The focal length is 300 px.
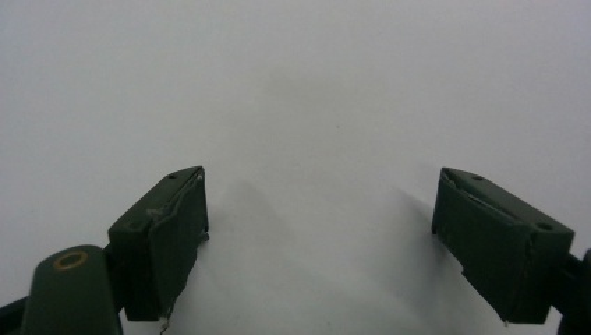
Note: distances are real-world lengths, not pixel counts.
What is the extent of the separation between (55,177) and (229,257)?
73 millimetres

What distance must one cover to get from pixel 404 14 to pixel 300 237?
0.456ft

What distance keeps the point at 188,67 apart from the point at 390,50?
99 millimetres

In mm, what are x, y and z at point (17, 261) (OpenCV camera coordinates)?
(-89, 30, 97)

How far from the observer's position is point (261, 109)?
13.0 cm

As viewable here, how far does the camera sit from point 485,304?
0.308ft

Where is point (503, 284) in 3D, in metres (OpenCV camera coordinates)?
(0.043, 0.024, 0.062)

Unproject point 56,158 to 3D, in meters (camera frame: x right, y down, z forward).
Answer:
(-0.092, -0.003, 0.116)

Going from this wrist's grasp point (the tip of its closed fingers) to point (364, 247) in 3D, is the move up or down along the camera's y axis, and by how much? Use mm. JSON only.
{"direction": "down", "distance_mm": 21}

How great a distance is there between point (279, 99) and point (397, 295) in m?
0.089

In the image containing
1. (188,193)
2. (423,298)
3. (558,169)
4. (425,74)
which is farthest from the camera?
(425,74)

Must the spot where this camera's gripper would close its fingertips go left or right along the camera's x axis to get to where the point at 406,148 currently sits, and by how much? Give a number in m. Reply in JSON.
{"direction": "right", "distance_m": 0.036}

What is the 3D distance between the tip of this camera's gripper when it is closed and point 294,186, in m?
0.009

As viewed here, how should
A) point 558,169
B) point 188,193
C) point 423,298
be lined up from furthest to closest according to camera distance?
point 558,169 → point 423,298 → point 188,193

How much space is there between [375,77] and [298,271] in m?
0.095

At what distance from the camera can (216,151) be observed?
0.391 ft

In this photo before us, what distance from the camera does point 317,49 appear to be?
0.150m

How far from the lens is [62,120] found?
124mm

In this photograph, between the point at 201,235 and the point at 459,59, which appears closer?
the point at 201,235

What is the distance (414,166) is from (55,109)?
0.150 metres

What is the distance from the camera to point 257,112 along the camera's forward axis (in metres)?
0.129

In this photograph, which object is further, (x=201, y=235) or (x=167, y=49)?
(x=167, y=49)

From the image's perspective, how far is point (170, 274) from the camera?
65 millimetres

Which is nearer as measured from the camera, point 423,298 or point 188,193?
point 188,193

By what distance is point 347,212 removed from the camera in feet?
0.355

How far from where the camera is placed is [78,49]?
14.5 centimetres

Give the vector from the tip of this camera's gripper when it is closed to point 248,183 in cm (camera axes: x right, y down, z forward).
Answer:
(-2.6, 0.0, 0.0)
